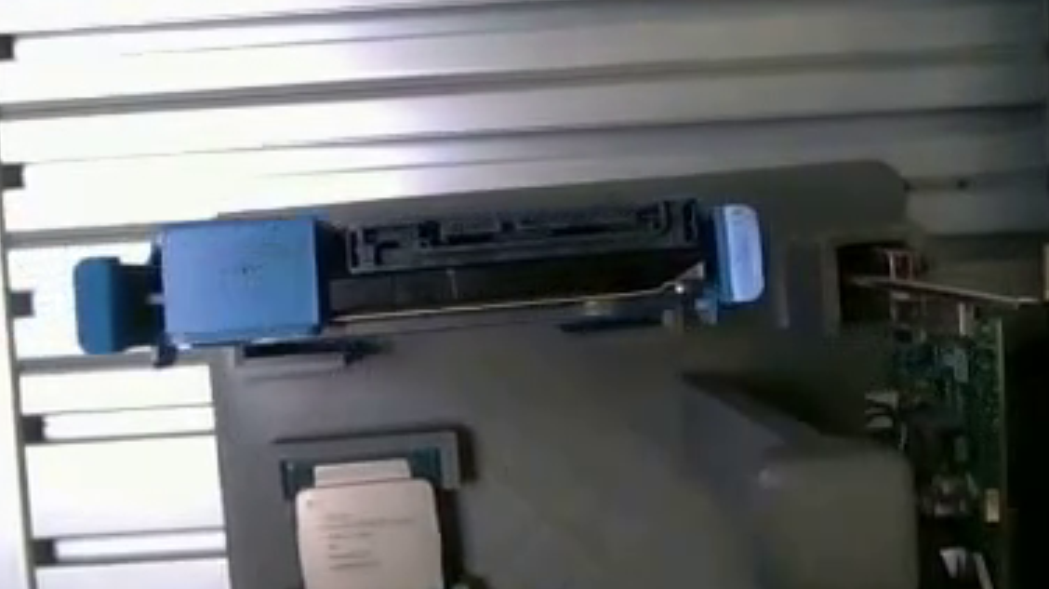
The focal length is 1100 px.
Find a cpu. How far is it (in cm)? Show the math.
Position in the image: (366, 545)
Edges: (297, 548), (441, 536)
Span in pixels = √((441 − 297)² + (548 − 536)²) = 144 px
Physical span ≈ 4.2 cm
Distance = focal length × physical span ÷ span in pixels = 1100 × 4.2 ÷ 144 = 32.1 cm
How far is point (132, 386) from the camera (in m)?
0.34
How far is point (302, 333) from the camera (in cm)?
17.9
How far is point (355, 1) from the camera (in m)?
0.33
